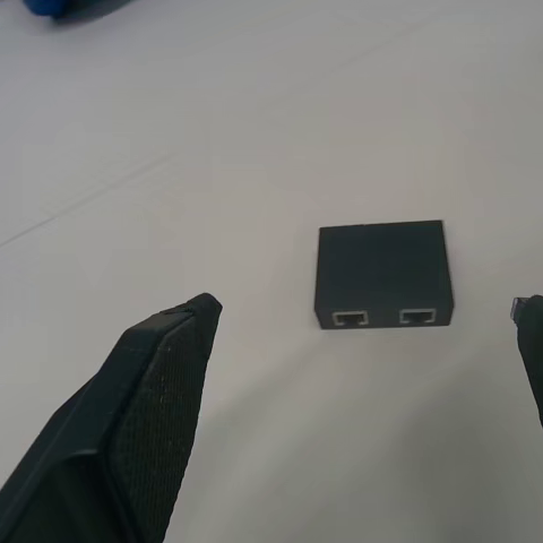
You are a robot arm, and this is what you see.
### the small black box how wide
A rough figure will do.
Roughly 52 mm

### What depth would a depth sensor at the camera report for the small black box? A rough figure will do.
Roughly 174 mm

